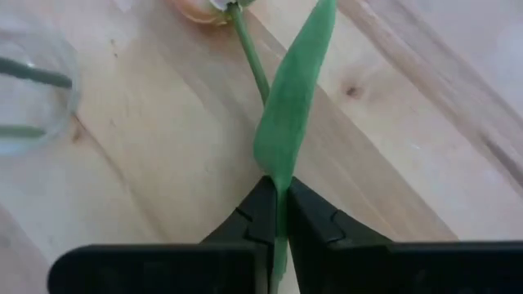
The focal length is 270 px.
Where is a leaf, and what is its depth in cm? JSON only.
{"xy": [280, 131], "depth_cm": 10.2}
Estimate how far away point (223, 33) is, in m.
0.12
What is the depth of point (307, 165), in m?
0.12
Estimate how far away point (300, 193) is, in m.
0.09
